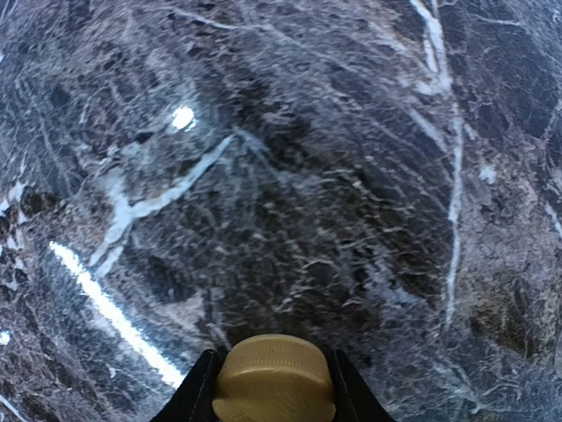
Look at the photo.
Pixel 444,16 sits 10 cm from the camera.
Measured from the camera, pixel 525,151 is 10 cm away.
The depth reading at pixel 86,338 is 10 cm.
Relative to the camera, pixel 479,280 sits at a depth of 10 cm.
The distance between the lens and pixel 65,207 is 10 cm.
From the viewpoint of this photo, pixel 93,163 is 10 cm away.
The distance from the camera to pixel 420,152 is 10 cm.
